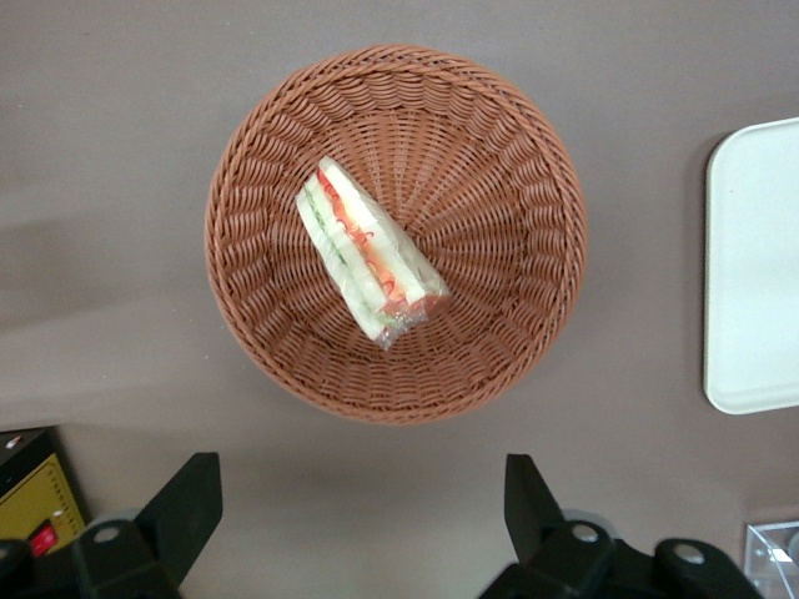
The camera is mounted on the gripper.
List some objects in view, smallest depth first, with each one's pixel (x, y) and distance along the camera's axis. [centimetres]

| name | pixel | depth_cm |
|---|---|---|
| wrapped sandwich | [388, 287] | 30.9 |
| brown wicker basket | [472, 170] | 39.2 |
| white tray | [752, 256] | 42.6 |
| yellow and black box | [41, 503] | 45.1 |

